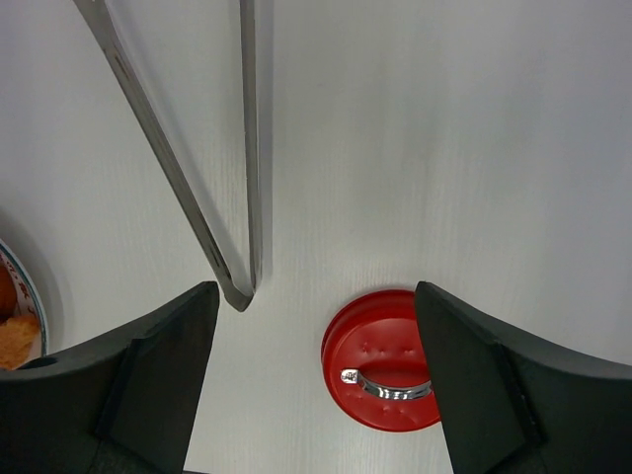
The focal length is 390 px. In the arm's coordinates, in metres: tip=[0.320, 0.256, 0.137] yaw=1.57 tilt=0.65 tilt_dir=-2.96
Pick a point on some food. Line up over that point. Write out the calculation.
Food: pixel (21, 330)
Where the gripper would land: (341, 228)
Offset right in the image ~ -0.235 m
Offset up in the image ~ -0.074 m
Image right, in the arm's axes = (cos(yaw), sin(yaw)) = (cos(1.57), sin(1.57)) = (0.001, 1.000)
Image up, in the arm's axes = (-sin(yaw), cos(yaw)) = (-1.000, 0.001)
Move = offset right * image right + offset up * image up = -0.235 * (0.001, 1.000) + (-0.074) * (-1.000, 0.001) = (0.074, -0.235) m
Goal = tip + move = (0.320, 0.256) + (0.074, -0.235) = (0.394, 0.021) m
Length of the move = sqrt(0.074**2 + (-0.235)**2) = 0.246 m
Lined up before the move (within 0.02 m)? 0.246 >= 0.02, so no
